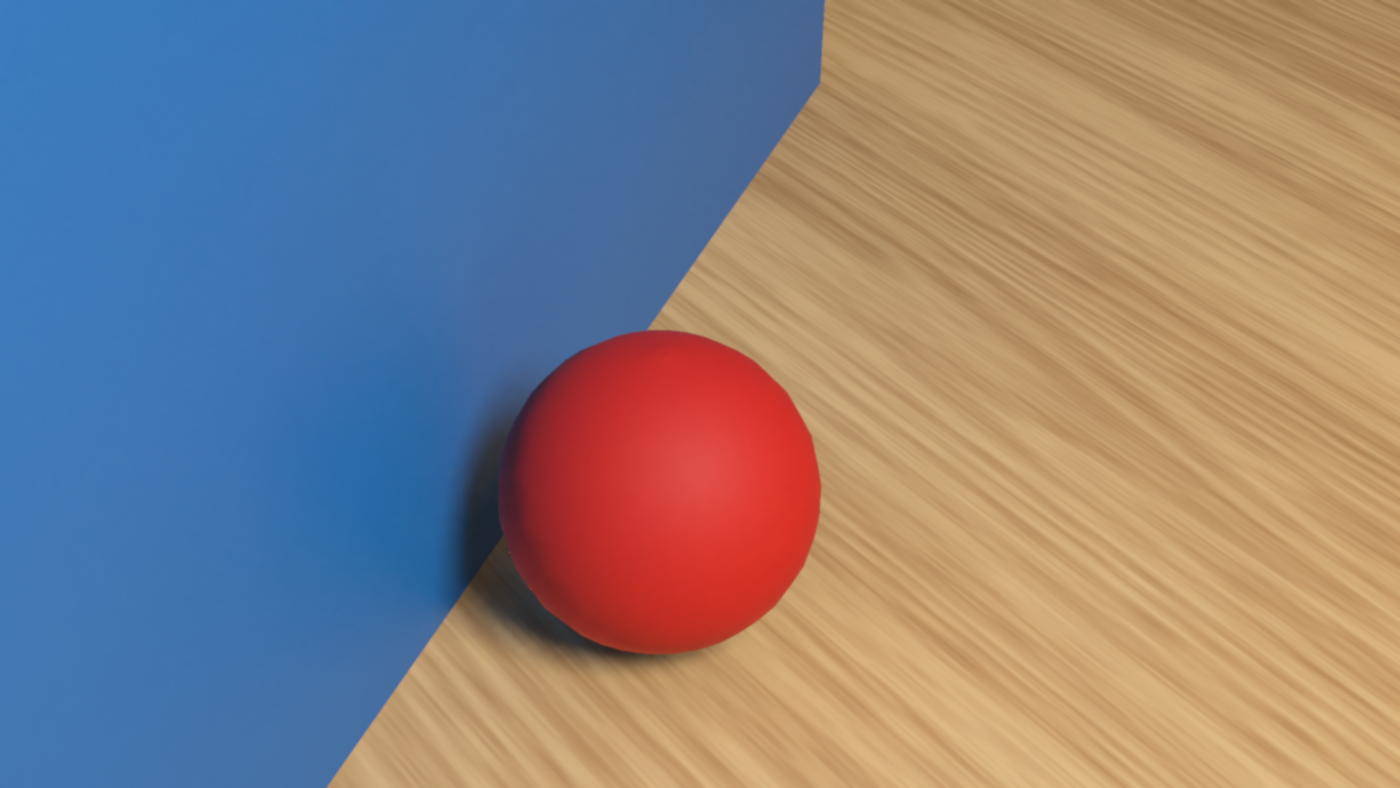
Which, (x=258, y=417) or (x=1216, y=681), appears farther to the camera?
(x=1216, y=681)

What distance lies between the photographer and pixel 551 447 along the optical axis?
0.347 metres

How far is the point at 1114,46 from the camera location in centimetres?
57.9

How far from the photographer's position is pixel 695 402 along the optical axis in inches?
13.59

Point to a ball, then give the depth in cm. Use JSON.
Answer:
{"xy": [659, 492], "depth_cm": 34.0}

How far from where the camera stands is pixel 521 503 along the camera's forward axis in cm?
35.1

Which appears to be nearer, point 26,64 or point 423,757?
point 26,64

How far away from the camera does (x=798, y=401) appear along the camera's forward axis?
43.5 cm

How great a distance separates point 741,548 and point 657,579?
1.3 cm

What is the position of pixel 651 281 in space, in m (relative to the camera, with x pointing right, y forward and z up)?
(-0.009, 0.453, 0.021)

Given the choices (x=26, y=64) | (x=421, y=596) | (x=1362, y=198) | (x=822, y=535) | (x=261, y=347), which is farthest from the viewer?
(x=1362, y=198)

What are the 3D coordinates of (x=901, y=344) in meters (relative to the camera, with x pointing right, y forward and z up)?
(0.038, 0.454, 0.009)

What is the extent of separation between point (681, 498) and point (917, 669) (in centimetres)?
5.4

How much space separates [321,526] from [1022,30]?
31.2cm

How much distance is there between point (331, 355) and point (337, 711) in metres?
0.056

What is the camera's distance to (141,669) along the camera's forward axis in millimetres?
280

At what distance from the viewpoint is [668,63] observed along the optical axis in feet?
1.436

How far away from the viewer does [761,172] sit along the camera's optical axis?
1.691ft
